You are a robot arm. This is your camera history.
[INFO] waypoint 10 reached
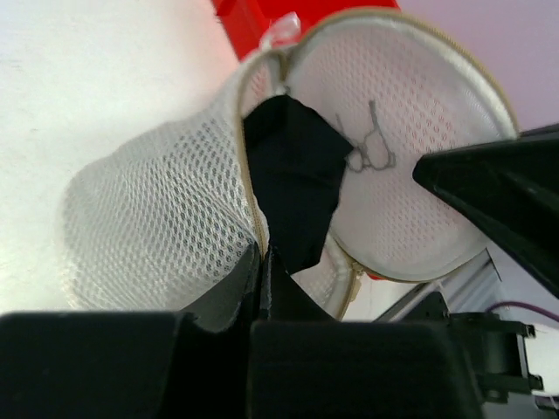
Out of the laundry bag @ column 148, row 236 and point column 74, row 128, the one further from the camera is point column 74, row 128.
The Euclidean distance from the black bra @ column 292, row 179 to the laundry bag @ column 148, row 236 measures 0.079 metres.
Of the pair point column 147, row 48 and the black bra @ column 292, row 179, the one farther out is point column 147, row 48.
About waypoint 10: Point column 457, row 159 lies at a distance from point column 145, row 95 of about 0.310 metres.
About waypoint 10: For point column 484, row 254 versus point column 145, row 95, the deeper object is point column 484, row 254.
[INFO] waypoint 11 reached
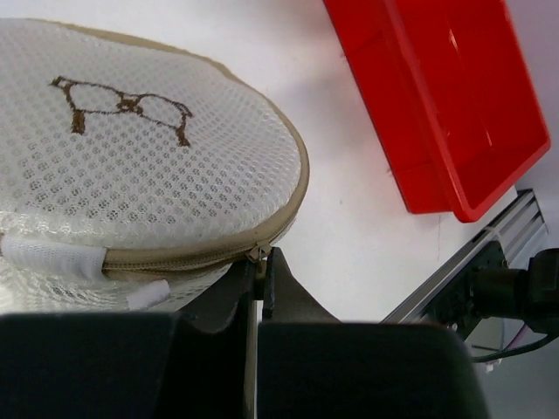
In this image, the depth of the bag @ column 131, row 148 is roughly 0.134 metres.
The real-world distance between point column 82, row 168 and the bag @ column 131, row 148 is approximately 0.019 metres.
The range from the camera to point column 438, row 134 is 0.335 metres.
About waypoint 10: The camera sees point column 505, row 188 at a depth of 0.133 metres.
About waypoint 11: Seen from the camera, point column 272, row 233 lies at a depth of 0.126 metres.
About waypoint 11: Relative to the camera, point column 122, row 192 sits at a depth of 0.123 metres.
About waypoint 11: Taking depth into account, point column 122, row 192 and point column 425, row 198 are 0.343 metres apart.
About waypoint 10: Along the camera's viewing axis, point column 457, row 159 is 0.142 metres out.
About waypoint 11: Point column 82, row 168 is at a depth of 0.127 metres.
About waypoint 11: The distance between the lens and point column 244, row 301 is 0.085 metres.
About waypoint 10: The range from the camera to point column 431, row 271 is 0.175 metres.
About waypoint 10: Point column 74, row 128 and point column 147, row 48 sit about 0.123 metres from each other.
